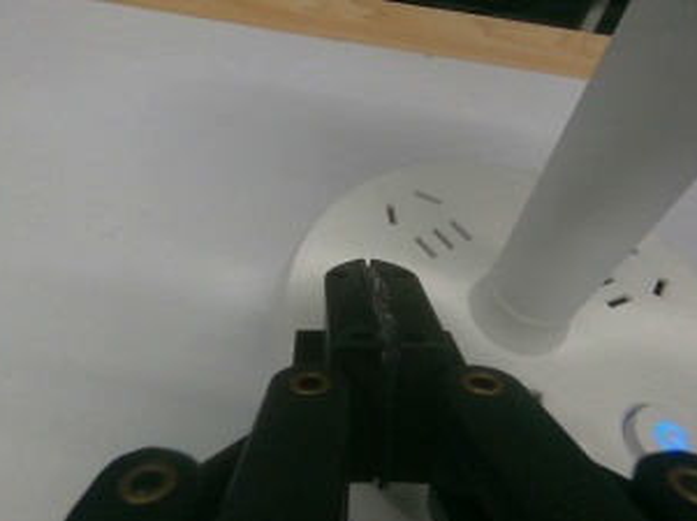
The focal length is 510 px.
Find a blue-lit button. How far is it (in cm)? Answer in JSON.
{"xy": [672, 438], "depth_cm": 10.5}
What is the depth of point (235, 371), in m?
0.141
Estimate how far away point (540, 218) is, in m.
0.096
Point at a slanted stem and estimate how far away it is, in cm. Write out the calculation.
Location: (635, 149)
Opposite edges: (575, 107), (680, 198)
Span in pixels = √((680 − 575)² + (198 − 107)²) = 139 px
Real span ≈ 2.2 cm
Distance from the camera = focal length × real span ÷ span in pixels = 510 × 2.2 ÷ 139 = 8.1 cm
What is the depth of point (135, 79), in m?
0.223
